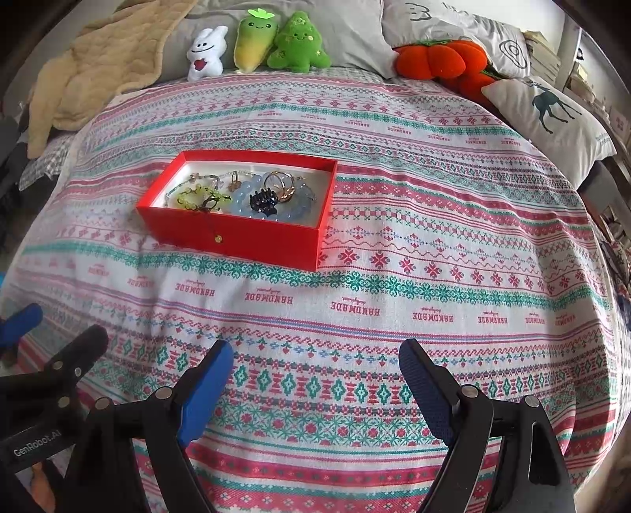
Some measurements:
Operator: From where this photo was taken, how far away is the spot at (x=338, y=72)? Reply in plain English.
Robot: 19.5 inches.
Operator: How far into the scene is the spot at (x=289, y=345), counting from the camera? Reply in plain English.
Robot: I'd say 7.1 inches.
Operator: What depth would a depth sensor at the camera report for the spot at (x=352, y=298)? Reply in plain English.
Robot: That's 7.9 inches.
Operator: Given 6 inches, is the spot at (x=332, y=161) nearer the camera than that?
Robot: no
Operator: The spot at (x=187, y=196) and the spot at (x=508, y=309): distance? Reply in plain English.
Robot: It's about 13.6 inches.
